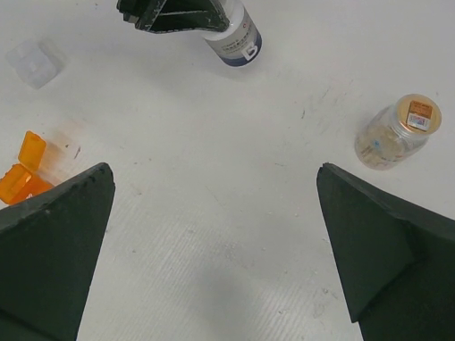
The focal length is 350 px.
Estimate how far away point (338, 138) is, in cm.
39.2
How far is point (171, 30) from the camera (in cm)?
28.9
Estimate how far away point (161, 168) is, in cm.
38.8
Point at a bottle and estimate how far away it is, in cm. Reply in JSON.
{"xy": [237, 45], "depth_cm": 34.6}
